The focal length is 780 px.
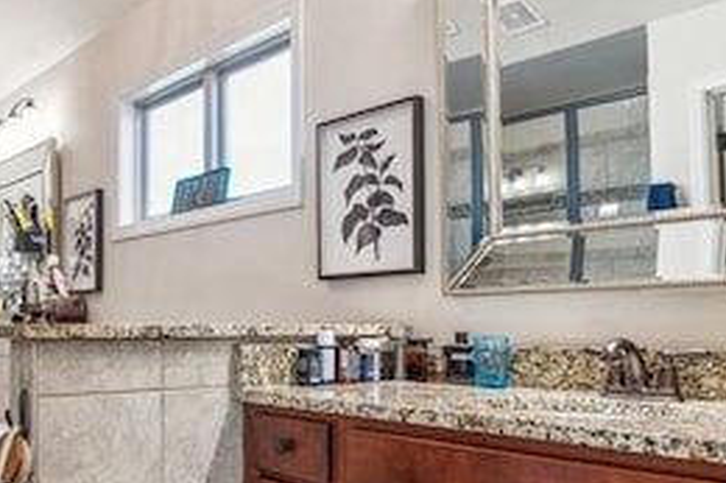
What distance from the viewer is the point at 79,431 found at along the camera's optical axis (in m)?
1.55

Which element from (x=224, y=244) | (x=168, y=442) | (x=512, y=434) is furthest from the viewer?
(x=224, y=244)

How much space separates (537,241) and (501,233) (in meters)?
0.10

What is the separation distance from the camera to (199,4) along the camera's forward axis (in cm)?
323

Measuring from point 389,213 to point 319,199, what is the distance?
32 cm

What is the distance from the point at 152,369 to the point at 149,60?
2.13 metres

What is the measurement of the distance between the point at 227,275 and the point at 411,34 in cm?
112

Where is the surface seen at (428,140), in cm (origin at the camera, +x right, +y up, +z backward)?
(16, 27, -236)

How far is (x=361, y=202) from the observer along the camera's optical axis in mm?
2501

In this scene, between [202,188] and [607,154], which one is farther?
[202,188]

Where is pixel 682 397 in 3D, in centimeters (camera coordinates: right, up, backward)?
(65, -34, -177)

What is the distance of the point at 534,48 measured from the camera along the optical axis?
2174 millimetres

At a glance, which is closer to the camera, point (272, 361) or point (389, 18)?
point (272, 361)

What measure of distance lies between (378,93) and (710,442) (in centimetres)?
160

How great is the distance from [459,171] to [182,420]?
1.03 metres

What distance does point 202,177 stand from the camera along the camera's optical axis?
3213 mm

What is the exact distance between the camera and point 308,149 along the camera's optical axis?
8.85 ft

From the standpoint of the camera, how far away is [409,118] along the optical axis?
239 cm

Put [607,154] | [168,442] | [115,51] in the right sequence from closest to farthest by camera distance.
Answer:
[168,442], [607,154], [115,51]

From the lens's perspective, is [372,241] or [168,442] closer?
[168,442]

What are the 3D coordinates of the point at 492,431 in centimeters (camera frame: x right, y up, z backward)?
(21, -33, -137)

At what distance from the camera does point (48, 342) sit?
5.00ft

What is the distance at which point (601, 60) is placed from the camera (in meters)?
2.06
